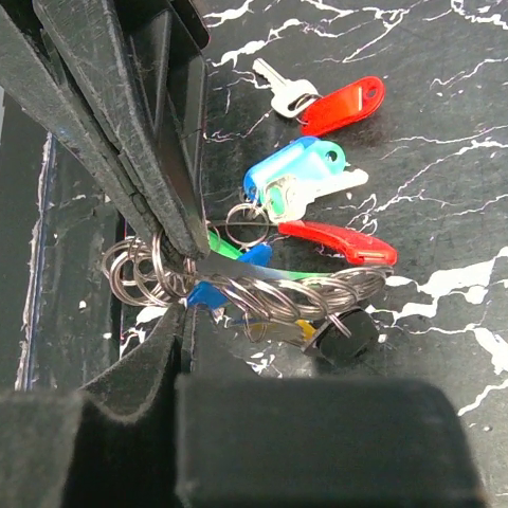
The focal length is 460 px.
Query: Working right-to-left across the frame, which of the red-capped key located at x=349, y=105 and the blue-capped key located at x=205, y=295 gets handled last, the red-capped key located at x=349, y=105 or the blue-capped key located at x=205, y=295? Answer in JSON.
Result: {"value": "the blue-capped key"}
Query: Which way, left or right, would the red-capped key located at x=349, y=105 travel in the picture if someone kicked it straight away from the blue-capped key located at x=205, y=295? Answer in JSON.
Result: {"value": "right"}
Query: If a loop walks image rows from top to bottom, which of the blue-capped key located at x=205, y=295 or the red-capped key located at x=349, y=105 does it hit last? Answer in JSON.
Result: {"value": "the blue-capped key"}
